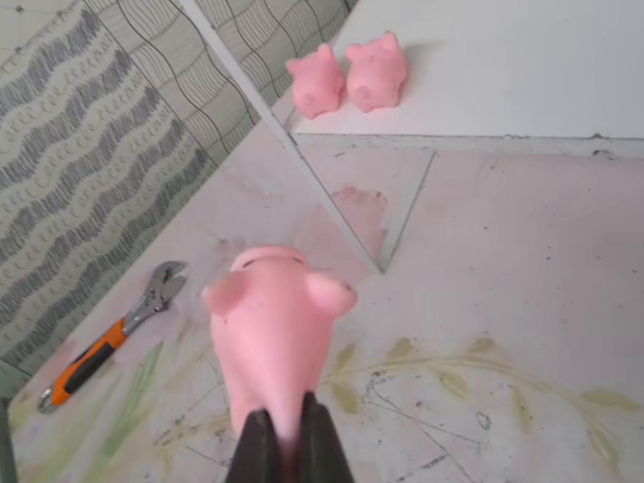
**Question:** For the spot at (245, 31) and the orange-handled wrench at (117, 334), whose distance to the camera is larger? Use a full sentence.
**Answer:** Between the spot at (245, 31) and the orange-handled wrench at (117, 334), the object deeper in the scene is the spot at (245, 31).

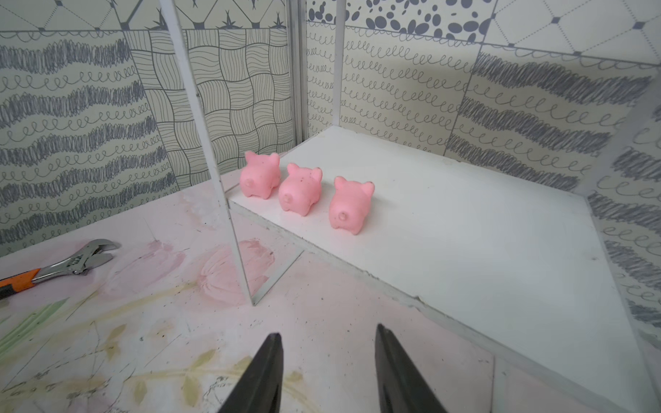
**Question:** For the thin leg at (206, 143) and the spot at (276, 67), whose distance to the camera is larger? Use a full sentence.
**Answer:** Between the thin leg at (206, 143) and the spot at (276, 67), the object deeper in the scene is the spot at (276, 67).

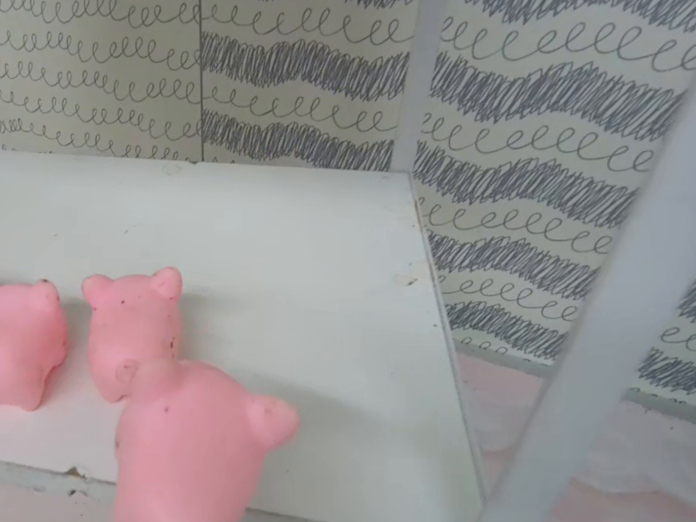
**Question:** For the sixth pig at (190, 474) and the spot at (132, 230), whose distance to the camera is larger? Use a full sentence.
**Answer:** Between the sixth pig at (190, 474) and the spot at (132, 230), the object deeper in the scene is the spot at (132, 230).

